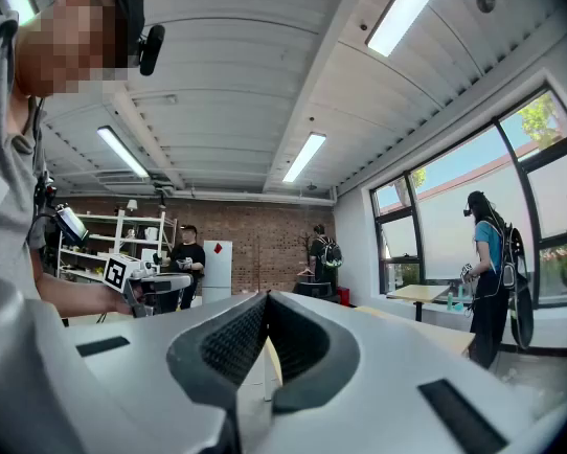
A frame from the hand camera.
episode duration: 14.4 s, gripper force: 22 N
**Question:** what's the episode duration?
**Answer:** The episode duration is 14.4 s.

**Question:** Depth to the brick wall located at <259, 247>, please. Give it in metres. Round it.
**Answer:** 3.1

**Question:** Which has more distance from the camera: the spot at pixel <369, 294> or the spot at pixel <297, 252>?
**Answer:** spot at pixel <297, 252>

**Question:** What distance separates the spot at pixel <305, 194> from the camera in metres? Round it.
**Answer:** 3.4

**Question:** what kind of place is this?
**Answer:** It's a large indoor workspace with a white ceiling and big windows on the right.

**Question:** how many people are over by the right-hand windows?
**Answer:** There's one person by the windows on the right.

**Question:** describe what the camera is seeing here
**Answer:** Past the dark gripper jaws there's a room with several people wearing or holding gear, white shelves and a white fridge-like cabinet by a brick wall, and light-topped tables near the windows.

